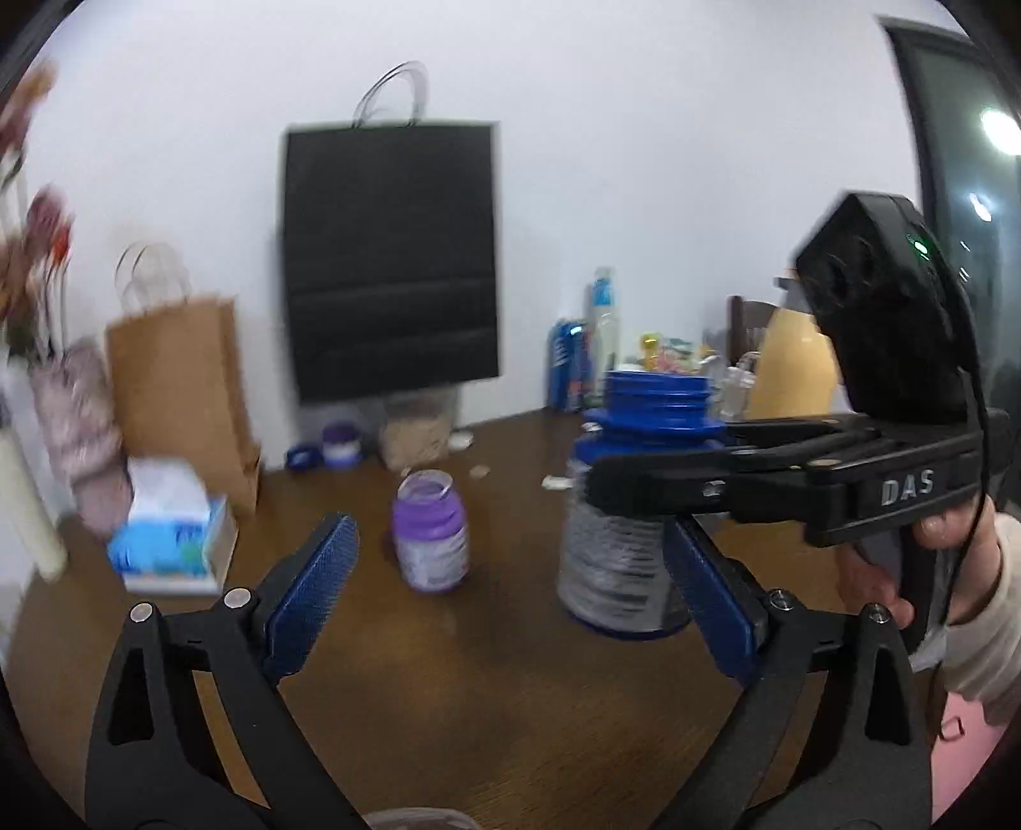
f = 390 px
| width of the purple-lidded jar at (x=431, y=528) | 60 millimeters |
| the purple-lidded jar at (x=431, y=528) depth | 297 millimeters |
